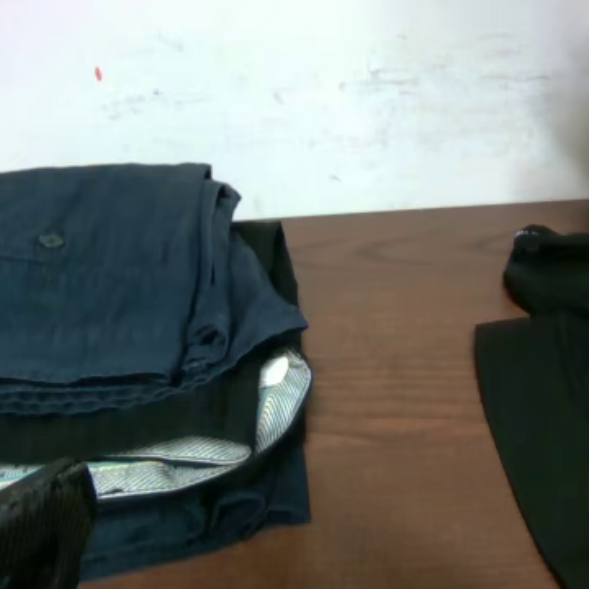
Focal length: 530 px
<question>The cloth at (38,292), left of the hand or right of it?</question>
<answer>Left!</answer>
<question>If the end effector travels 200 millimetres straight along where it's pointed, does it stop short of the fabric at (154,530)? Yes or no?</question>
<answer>No</answer>
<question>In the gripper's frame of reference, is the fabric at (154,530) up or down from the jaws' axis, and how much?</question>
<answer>Move 145 millimetres down.</answer>
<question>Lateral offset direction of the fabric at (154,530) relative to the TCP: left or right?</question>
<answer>Confirmed: left.</answer>
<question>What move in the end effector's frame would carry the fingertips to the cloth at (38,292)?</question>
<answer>You'd move 171 millimetres left, 56 millimetres down and 194 millimetres forward.</answer>
